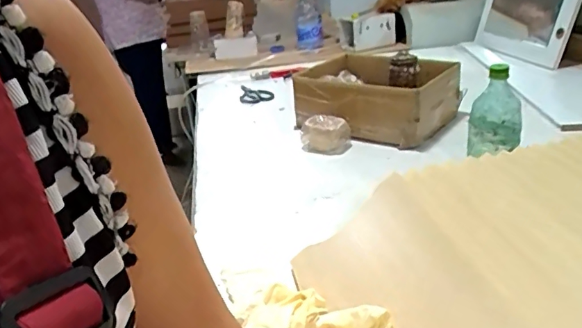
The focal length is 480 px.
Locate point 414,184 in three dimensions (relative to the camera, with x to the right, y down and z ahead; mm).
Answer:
(161, 27, 627)

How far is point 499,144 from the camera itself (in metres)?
0.82

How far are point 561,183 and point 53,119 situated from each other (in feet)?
1.85

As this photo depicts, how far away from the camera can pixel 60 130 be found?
7.12 inches

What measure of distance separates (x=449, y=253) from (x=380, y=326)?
0.366 ft

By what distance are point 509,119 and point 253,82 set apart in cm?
93.8

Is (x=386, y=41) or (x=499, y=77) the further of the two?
(x=386, y=41)

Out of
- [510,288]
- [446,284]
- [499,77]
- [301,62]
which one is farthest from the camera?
[301,62]

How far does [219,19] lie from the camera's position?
2.07 meters

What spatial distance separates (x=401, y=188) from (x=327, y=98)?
0.44m

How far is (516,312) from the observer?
0.41 m

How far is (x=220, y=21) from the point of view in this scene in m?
2.07

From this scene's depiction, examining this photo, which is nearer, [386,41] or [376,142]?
[376,142]

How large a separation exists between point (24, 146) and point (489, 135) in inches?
30.80

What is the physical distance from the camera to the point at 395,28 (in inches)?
80.38

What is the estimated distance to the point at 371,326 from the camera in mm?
483

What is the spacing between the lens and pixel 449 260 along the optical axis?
51.1 cm

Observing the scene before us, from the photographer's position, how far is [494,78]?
805mm

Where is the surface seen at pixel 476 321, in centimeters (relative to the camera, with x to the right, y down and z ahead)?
(16.4, 13.9, 42.6)

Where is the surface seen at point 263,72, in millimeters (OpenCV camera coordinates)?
(-92, -305, 1611)

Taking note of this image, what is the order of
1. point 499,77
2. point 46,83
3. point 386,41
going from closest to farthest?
point 46,83
point 499,77
point 386,41

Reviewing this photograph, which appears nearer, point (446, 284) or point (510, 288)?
point (510, 288)
